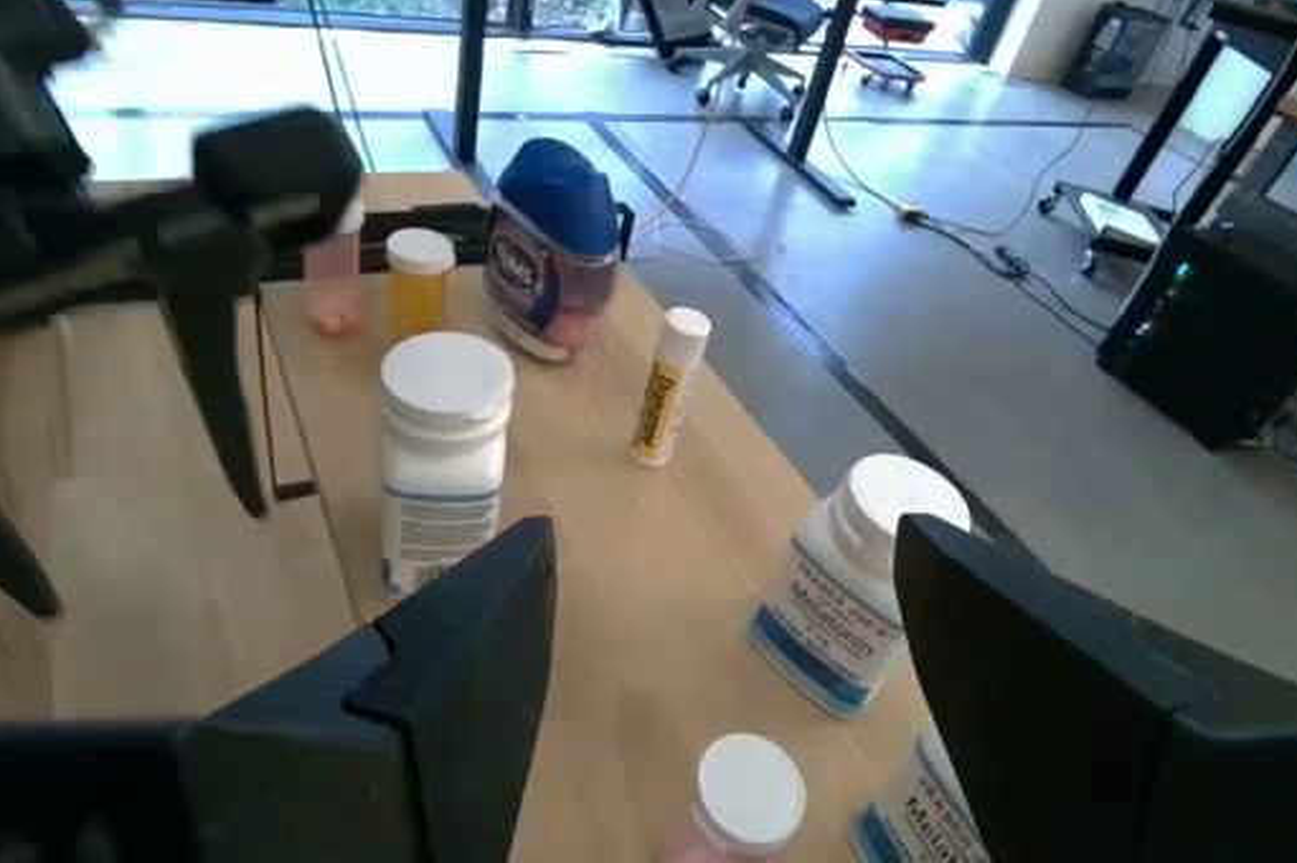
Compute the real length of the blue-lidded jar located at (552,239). 9.5 cm.
